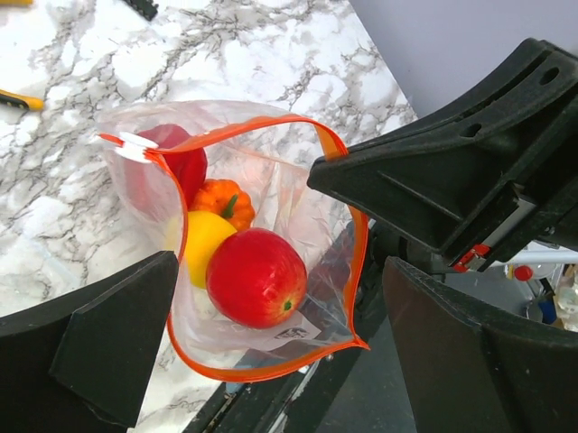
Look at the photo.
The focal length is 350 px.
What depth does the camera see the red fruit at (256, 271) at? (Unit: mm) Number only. 261
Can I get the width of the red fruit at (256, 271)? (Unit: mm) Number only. 77
